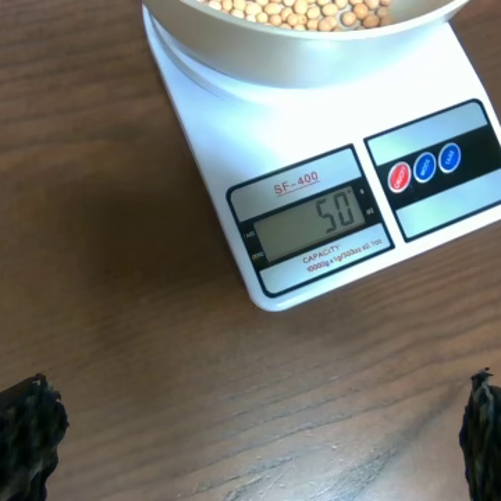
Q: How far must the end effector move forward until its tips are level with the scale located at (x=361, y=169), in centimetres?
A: approx. 15 cm
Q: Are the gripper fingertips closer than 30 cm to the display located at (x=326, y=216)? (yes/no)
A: yes
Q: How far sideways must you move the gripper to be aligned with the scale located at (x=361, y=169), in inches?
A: 2 in to the right
